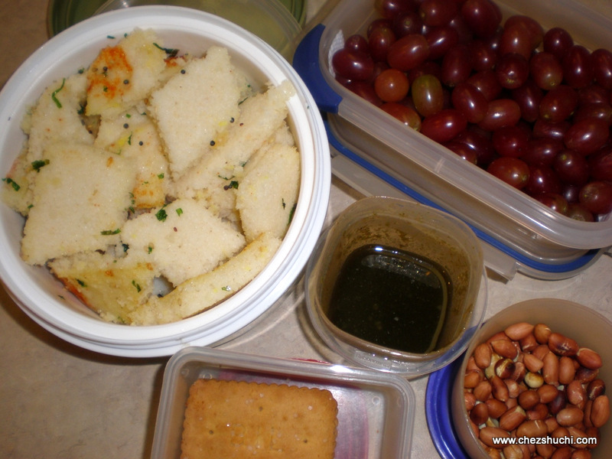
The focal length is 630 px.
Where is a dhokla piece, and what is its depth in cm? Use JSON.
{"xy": [209, 285], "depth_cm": 25.5}
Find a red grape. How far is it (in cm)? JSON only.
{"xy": [444, 125], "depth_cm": 29.1}
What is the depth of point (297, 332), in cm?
31.7
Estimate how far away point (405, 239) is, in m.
0.31
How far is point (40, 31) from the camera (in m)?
0.36
